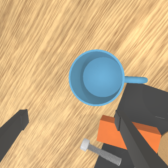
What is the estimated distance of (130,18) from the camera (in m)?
0.275

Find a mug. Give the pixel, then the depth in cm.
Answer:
[98,77], 29.5 cm

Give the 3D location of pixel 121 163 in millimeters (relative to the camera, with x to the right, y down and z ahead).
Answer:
(80, 172, 297)

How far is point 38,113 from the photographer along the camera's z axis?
1.137 ft

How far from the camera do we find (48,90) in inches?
13.14

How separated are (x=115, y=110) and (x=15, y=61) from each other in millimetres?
274

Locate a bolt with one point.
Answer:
[103,153]

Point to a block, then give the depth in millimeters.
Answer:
[115, 136], 260 millimeters

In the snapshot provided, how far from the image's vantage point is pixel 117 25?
0.282 metres

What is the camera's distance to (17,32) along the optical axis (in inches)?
13.68

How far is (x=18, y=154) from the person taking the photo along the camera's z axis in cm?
37.3

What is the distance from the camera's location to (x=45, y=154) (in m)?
0.349

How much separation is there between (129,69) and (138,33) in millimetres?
70

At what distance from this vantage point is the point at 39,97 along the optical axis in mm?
342

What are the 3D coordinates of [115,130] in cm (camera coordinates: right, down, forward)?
(5.8, 8.8, 25.9)
